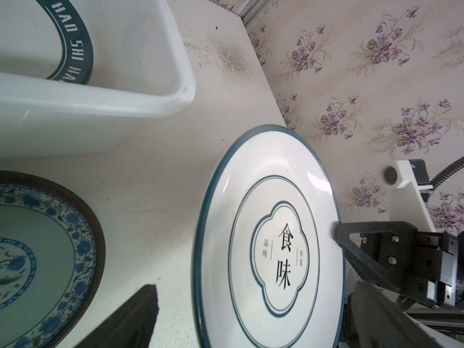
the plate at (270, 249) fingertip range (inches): 2.8
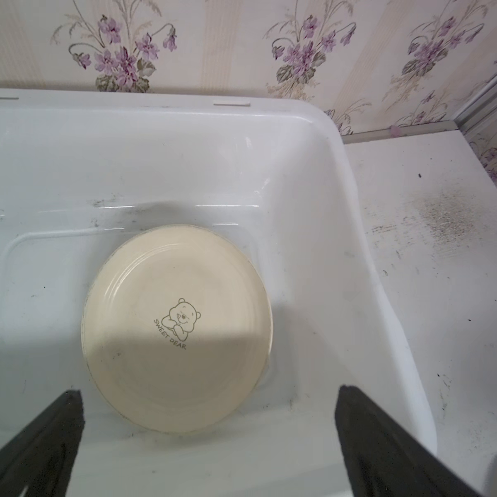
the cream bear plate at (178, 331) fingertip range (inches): 7.0
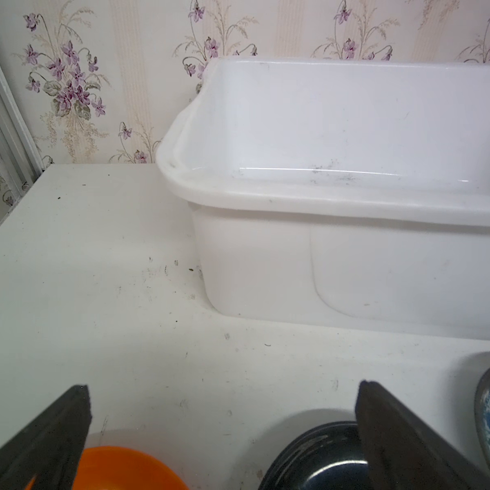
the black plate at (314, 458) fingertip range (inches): 4.5
